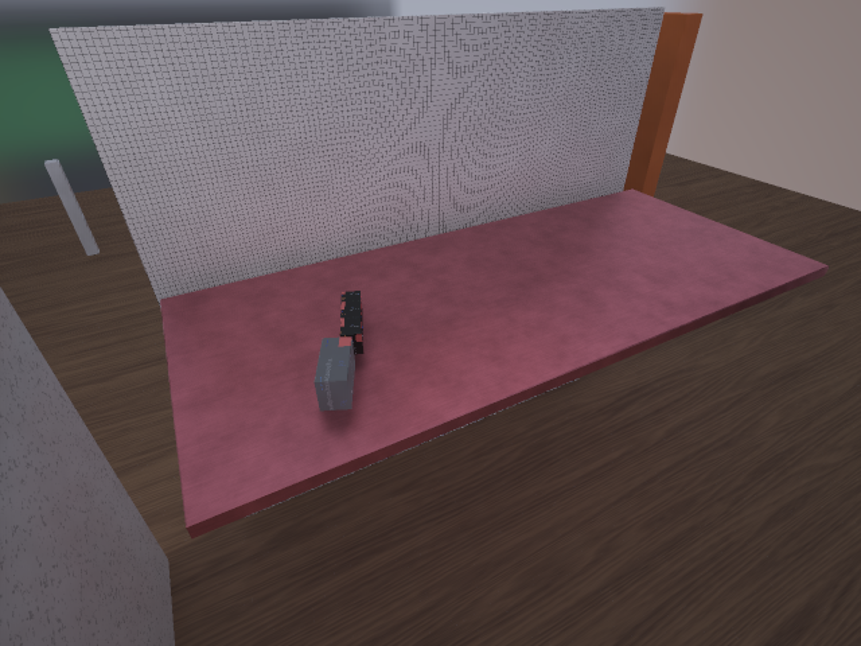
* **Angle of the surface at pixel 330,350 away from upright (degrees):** 90
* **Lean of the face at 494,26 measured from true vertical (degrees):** 0
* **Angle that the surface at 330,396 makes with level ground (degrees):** 90
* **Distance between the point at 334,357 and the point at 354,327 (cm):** 10.8
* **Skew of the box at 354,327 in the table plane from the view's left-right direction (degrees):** 82
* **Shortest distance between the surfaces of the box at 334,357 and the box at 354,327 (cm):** 2.8
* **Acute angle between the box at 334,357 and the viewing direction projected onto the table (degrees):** 4
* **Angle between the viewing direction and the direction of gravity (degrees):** 55
